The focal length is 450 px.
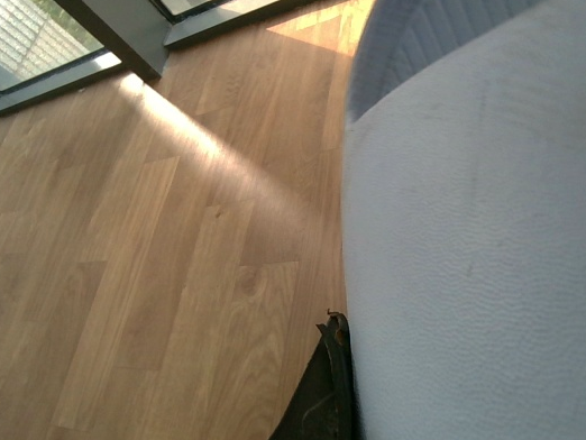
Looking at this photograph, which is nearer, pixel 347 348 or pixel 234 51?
pixel 347 348

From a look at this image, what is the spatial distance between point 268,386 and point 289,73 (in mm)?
601

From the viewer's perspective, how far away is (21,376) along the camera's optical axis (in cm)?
88.3

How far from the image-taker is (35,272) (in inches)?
40.51

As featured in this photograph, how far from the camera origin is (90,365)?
2.611 ft

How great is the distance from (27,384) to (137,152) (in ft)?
1.735

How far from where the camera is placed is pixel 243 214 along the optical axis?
761 millimetres

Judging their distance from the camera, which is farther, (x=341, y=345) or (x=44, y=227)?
(x=44, y=227)

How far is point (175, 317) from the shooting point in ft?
2.409

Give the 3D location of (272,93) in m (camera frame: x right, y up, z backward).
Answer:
(-0.040, 0.248, -0.891)

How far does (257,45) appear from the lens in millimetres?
1029

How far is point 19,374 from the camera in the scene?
89.0 centimetres

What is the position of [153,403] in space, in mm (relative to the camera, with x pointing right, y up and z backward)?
(-209, -275, -673)

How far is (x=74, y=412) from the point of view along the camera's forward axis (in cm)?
76.3

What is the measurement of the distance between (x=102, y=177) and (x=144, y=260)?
1.106ft

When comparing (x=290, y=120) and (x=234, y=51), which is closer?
(x=290, y=120)

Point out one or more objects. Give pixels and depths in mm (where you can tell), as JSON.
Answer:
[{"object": "floor", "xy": [159, 248], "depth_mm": 841}, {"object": "pale-blue slide", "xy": [495, 272]}]

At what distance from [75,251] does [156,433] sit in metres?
0.498
